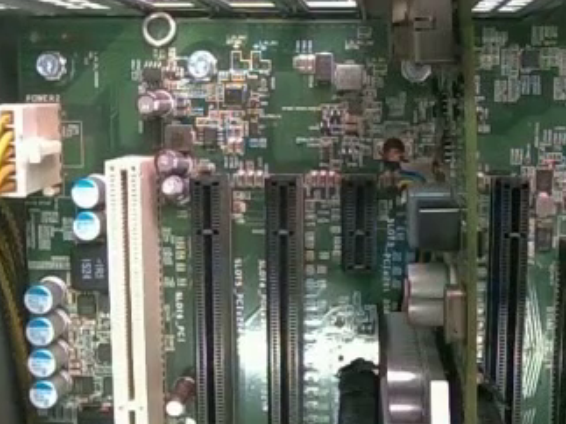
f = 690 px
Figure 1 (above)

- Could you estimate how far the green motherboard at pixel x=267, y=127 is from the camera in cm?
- Its depth is about 19.0 cm.
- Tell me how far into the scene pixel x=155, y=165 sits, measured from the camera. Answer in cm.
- Approximately 18.9 cm.
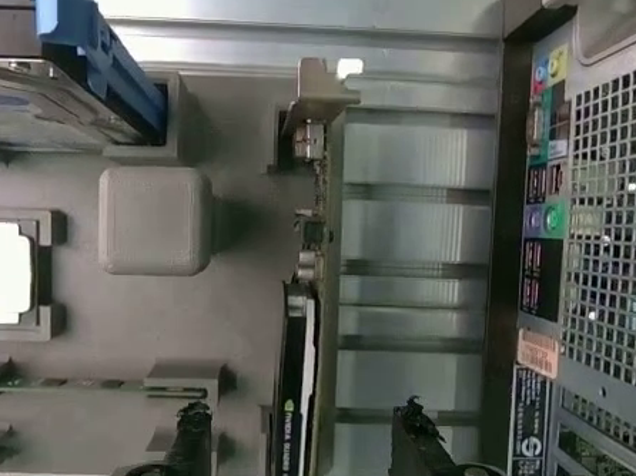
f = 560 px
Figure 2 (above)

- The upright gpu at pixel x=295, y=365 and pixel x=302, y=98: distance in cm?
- Just about 10.2 cm.
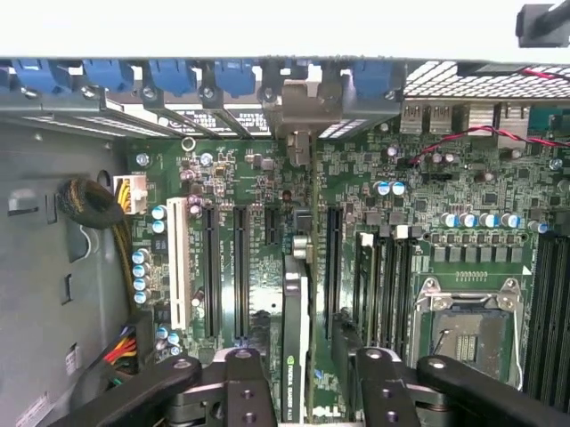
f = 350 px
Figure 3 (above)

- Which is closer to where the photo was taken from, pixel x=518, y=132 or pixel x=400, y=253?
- That's pixel x=518, y=132.
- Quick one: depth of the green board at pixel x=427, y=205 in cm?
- I'd say 23.1 cm.
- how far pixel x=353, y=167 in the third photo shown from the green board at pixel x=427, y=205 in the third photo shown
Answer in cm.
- Estimated: 5.5 cm.
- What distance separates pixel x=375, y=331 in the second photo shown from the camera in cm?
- Roughly 30.0 cm from the viewpoint.
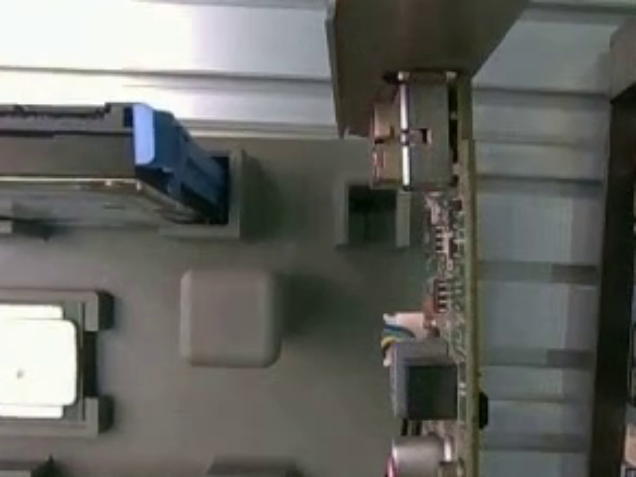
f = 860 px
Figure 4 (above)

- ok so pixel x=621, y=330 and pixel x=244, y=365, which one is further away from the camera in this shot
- Pixel x=621, y=330 is more distant.
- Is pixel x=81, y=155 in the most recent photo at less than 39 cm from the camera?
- yes
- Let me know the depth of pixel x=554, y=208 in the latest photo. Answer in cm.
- 39.3 cm, roughly.
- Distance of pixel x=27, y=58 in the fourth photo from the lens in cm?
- Roughly 40.8 cm from the viewpoint.
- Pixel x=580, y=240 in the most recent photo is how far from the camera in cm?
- Roughly 39.1 cm.
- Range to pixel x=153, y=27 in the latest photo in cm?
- Depth: 40.5 cm.
